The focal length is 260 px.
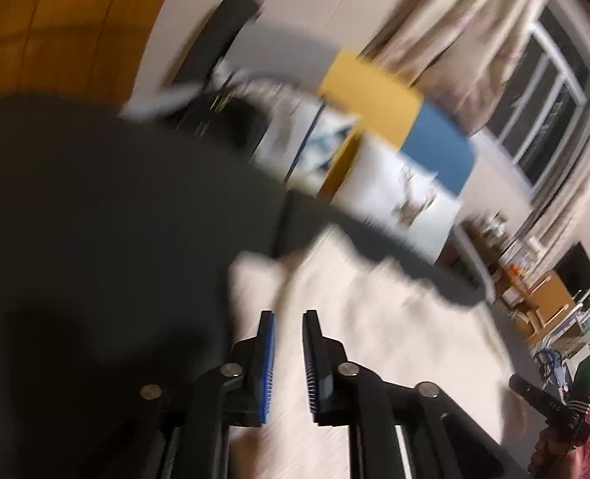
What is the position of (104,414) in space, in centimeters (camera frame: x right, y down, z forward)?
(-11.3, 10.3, 9.9)

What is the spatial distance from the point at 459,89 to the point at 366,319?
1.08 m

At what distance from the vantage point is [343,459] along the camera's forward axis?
13.9 centimetres

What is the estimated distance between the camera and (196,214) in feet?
0.90

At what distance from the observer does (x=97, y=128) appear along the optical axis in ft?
1.03

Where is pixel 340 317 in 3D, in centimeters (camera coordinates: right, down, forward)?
(4.0, 6.8, 22.2)

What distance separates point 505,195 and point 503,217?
0.14 m

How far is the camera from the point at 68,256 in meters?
0.16

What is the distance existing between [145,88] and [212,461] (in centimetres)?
149.3

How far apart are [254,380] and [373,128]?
3.183 feet

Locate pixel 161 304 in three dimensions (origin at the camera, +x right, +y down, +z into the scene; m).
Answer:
(-0.103, 0.050, 0.178)

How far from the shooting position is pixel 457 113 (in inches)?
34.13

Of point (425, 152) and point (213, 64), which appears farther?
point (425, 152)

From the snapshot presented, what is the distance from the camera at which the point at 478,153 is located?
1.12 meters

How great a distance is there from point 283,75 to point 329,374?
95.8 cm

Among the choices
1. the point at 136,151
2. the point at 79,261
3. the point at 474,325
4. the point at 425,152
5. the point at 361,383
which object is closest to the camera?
the point at 361,383

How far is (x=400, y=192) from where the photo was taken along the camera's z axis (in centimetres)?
84.8

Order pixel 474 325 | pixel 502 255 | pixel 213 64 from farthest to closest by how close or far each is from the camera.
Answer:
pixel 502 255, pixel 213 64, pixel 474 325

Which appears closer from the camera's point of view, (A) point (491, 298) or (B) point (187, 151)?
(B) point (187, 151)

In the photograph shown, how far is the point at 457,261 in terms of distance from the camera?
1.38 meters

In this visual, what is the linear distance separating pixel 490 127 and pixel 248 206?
4.961 ft

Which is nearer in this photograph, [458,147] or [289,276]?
[289,276]

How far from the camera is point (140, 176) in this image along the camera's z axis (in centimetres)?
27.7
